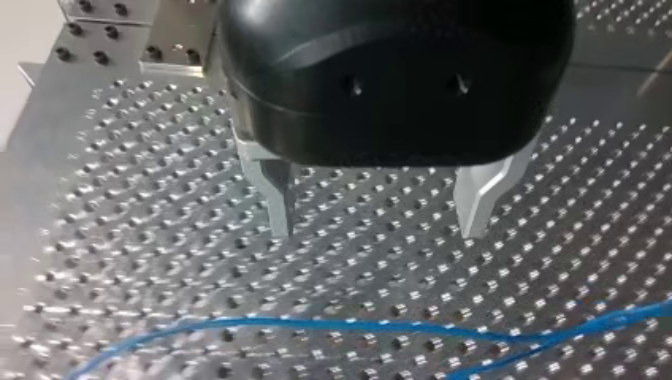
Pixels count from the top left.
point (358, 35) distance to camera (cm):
7
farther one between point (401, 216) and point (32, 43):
point (32, 43)
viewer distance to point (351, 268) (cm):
31
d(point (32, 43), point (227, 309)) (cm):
31
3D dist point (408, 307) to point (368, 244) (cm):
5
